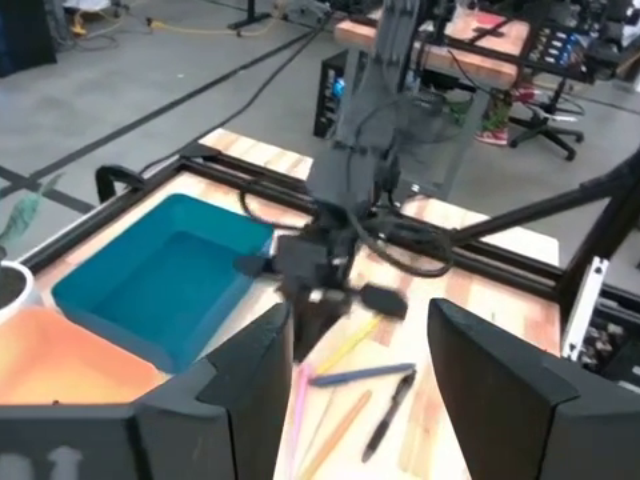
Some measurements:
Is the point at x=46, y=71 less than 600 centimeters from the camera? Yes.
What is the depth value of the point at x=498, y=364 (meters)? 0.070 meters.
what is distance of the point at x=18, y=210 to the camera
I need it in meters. 0.455 meters.
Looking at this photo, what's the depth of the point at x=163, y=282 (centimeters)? 62.7 centimeters.
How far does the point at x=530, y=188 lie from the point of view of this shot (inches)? 103.1 inches.
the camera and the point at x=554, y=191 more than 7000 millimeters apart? No.
